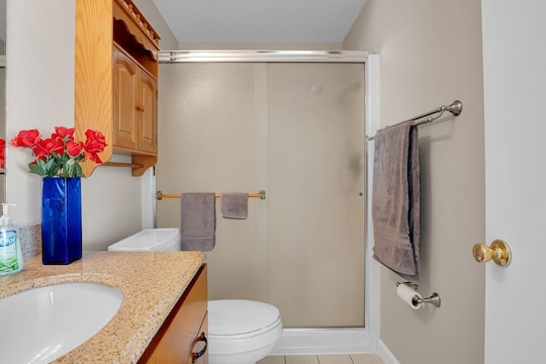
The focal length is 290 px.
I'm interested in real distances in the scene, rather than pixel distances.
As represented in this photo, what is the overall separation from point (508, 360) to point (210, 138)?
1796mm

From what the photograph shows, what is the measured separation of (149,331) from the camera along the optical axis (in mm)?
545

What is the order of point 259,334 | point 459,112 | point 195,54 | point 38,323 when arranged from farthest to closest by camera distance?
point 195,54
point 259,334
point 459,112
point 38,323

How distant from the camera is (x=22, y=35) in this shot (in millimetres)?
944

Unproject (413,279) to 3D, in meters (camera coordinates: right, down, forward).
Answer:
(0.71, 0.50, 1.52)

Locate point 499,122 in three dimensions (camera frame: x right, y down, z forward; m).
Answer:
(0.49, -0.13, 0.64)

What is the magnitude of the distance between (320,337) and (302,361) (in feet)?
0.64

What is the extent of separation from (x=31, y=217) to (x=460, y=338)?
166 cm

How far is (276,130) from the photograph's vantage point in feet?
6.69

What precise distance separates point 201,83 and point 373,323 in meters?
2.00

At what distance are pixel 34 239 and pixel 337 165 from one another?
168 cm

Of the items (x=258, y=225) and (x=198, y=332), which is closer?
(x=198, y=332)

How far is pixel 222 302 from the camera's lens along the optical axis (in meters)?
1.64

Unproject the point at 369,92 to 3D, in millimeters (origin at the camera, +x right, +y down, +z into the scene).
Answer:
(654, -609, 1978)

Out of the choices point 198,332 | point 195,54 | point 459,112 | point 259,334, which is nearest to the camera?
point 198,332

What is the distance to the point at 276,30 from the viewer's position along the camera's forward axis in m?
2.57

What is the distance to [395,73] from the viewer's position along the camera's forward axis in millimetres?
1697

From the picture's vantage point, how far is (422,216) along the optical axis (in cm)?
143

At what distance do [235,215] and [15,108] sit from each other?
1291mm

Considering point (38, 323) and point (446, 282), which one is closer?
point (38, 323)

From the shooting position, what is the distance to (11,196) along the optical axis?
3.01 ft

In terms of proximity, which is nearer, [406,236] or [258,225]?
[406,236]

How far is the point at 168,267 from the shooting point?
2.91 feet
